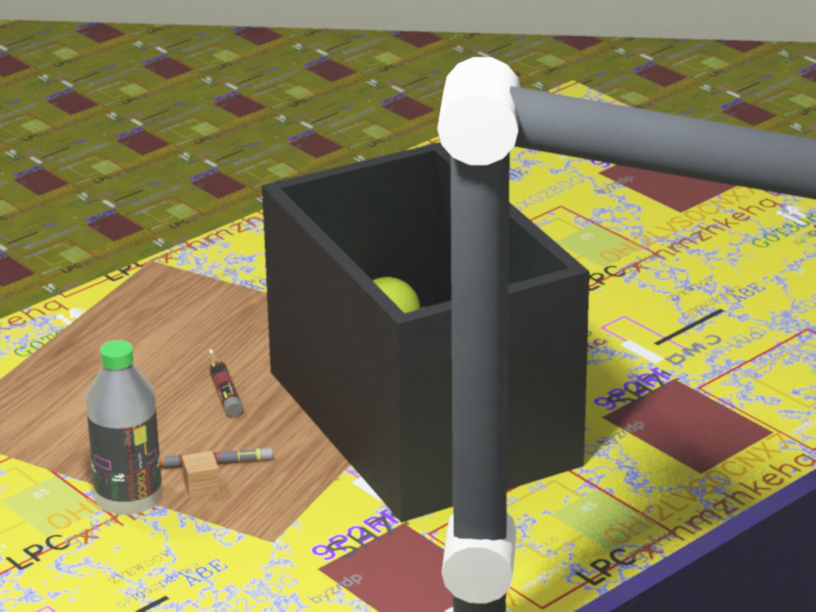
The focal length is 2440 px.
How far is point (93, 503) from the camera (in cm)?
233.8
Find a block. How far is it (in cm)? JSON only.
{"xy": [201, 474], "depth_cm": 233.3}
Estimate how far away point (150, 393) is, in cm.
228.2
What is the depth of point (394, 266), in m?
2.528
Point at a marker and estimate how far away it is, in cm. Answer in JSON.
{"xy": [224, 386], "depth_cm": 248.0}
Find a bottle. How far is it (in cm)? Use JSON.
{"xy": [123, 434], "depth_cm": 227.4}
